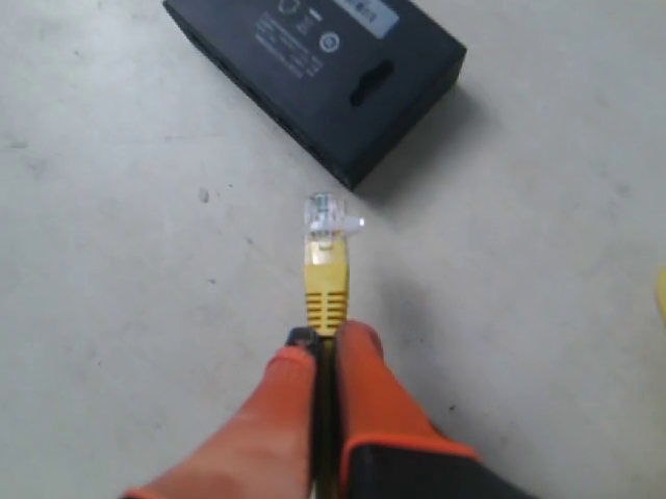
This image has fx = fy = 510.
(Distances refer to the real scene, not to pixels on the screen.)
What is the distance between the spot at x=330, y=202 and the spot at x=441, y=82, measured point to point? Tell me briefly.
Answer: Looks like 58 millimeters.
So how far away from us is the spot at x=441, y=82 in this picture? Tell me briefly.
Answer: About 156 millimeters.
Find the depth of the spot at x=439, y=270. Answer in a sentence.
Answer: I'd estimate 167 millimeters.
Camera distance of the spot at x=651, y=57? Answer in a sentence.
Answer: That's 168 millimeters.
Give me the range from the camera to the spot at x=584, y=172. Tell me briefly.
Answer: 166 millimeters.
